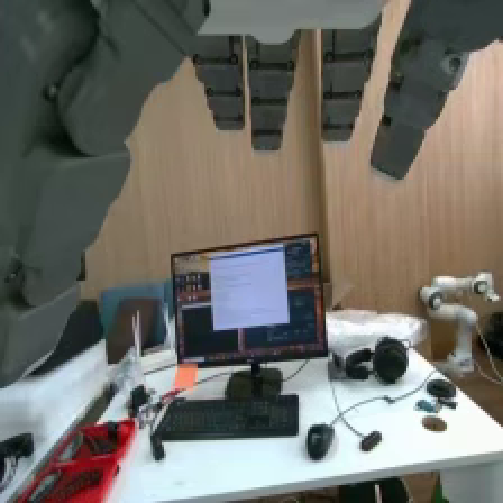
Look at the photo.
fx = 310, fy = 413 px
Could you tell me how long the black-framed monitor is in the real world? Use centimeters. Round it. Roughly 53 cm.
